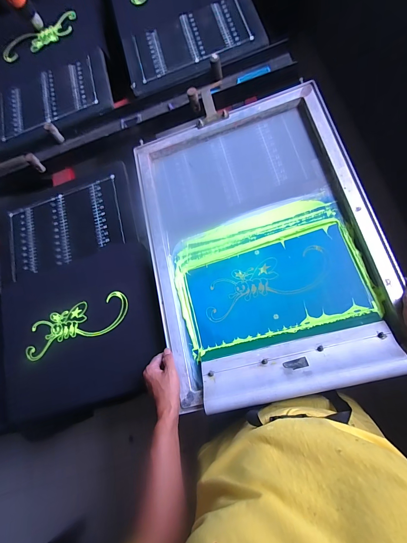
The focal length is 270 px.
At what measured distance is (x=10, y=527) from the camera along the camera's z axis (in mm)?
1322

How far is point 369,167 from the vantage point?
4.882 ft

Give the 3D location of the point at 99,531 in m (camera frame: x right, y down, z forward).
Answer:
(-0.508, 1.272, 1.180)

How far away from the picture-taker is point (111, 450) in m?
1.333

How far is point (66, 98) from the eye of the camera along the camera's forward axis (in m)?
0.901

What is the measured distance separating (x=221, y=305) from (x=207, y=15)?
2.802 feet

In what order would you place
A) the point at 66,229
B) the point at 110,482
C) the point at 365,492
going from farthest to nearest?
the point at 110,482, the point at 66,229, the point at 365,492

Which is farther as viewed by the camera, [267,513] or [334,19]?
[334,19]

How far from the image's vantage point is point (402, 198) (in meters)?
1.337

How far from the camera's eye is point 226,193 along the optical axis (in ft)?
2.219

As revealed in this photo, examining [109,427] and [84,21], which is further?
[109,427]

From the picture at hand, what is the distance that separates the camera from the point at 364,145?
147.7 cm

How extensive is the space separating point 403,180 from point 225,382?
1.382 metres

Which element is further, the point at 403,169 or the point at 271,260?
the point at 403,169

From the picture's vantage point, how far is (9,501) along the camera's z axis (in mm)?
1369

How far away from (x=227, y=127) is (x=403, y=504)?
0.749 meters

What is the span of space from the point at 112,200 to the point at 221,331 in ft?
1.506

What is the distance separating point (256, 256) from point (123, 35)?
813 millimetres

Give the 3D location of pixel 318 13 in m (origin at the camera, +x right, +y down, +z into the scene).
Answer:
(0.538, -1.167, 1.400)

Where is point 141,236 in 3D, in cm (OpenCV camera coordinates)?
(-15.2, -7.7, 70.2)

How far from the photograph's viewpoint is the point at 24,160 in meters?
0.799

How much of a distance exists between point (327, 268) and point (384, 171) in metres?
1.220

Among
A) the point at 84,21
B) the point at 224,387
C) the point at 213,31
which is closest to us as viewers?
the point at 224,387
